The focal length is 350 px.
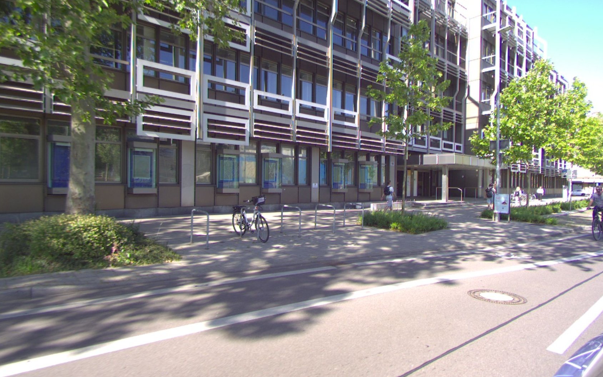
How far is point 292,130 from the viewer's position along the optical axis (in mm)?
17288

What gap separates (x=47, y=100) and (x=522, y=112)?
70.4 feet

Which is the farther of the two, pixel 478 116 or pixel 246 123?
pixel 478 116

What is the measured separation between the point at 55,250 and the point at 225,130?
9220 mm

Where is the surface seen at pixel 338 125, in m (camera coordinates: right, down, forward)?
(2.15, -3.60, 20.88)

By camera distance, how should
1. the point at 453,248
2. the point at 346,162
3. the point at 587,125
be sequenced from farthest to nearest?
the point at 587,125
the point at 346,162
the point at 453,248

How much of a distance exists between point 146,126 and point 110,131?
2.03 metres

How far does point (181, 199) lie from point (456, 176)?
29826 millimetres

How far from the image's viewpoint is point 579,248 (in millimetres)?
9780

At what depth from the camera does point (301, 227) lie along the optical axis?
12.0m

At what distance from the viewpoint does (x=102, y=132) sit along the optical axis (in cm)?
1518

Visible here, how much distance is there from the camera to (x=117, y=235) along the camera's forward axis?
22.8ft

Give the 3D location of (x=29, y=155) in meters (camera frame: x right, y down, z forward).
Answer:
(-8.95, -1.04, 11.40)

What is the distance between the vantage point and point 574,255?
870 cm

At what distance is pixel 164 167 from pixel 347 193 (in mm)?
10712

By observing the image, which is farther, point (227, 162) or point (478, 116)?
point (478, 116)

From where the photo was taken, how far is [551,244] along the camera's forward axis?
10525 millimetres

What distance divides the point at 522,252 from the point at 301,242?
561 centimetres

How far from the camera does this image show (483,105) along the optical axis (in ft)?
113

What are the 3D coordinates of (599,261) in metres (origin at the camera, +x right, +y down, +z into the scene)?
(6.47, 1.53, 7.87)

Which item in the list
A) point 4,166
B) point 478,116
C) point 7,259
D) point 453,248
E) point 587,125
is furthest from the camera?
point 478,116

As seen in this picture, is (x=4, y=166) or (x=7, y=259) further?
(x=4, y=166)

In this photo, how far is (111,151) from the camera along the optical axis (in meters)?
13.8
